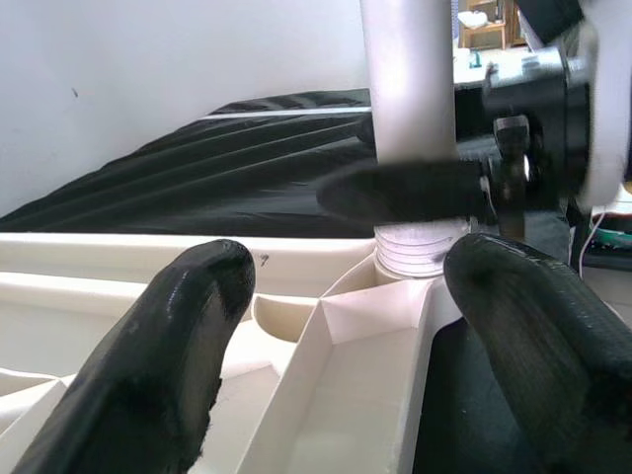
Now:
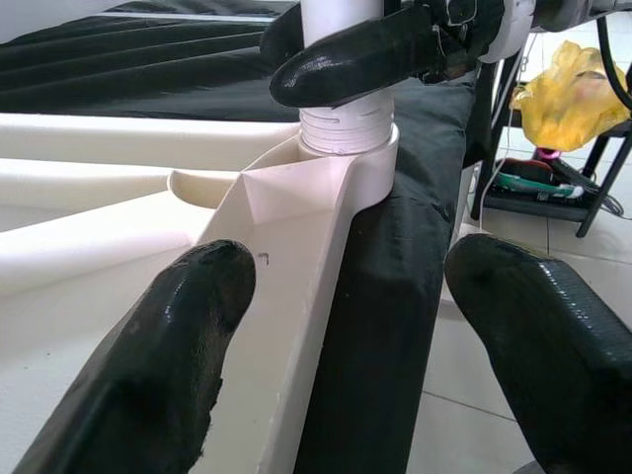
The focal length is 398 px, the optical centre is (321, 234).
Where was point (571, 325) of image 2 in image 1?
on the gripper
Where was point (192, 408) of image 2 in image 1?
on the gripper
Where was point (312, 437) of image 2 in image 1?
out of view
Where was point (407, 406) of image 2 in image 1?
out of view
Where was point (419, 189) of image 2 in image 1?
hidden
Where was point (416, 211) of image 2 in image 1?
hidden
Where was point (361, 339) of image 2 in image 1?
out of view
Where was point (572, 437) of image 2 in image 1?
on the gripper
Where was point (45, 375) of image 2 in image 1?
out of view
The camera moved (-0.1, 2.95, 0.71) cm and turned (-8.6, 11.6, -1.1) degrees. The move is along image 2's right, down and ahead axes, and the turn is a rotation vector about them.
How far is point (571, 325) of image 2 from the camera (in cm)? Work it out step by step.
Same point in image 1: it moves with the camera, so can't triangulate
Depth by eye ~ 6.2 cm
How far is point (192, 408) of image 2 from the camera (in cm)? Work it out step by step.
Same point in image 1: it moves with the camera, so can't triangulate
Depth by eye ~ 6.5 cm
